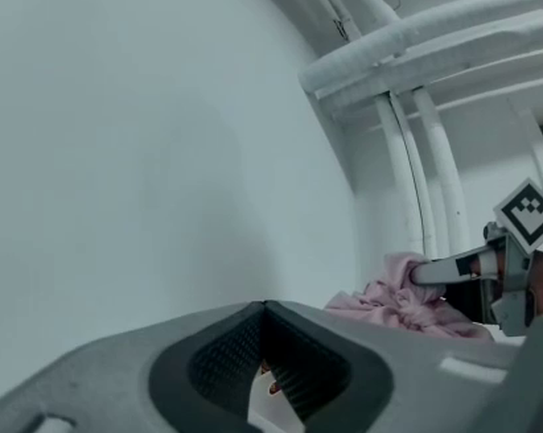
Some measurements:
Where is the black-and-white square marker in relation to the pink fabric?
The marker is to the right of the pink fabric, on the gripper that holds it.
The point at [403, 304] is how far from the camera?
0.219 m.
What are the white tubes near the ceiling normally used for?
Carrying fluids, air or cables.
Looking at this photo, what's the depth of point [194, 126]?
0.401 m.
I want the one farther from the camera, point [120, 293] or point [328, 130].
Point [328, 130].
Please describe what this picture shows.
The picture shows a wrist-level view past dark gripper fingers toward a pale wall, white overhead pipes, and another gripper holding a bunched pink cloth.
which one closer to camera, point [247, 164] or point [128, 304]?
Point [128, 304].
